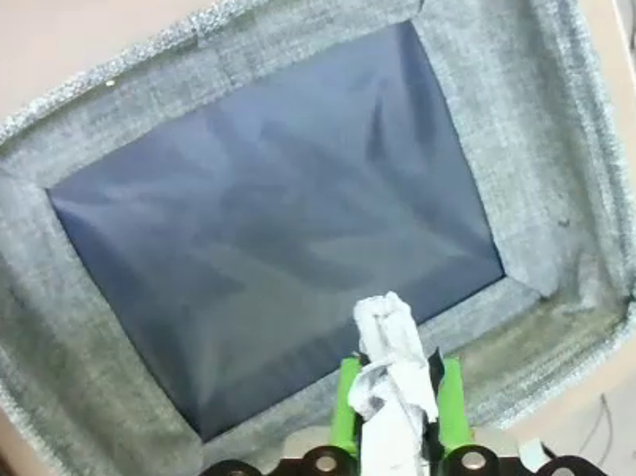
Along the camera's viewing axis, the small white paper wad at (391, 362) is 136 mm out.
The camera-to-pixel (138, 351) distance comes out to 286 mm.
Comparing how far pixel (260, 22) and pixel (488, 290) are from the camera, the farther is pixel (488, 290).
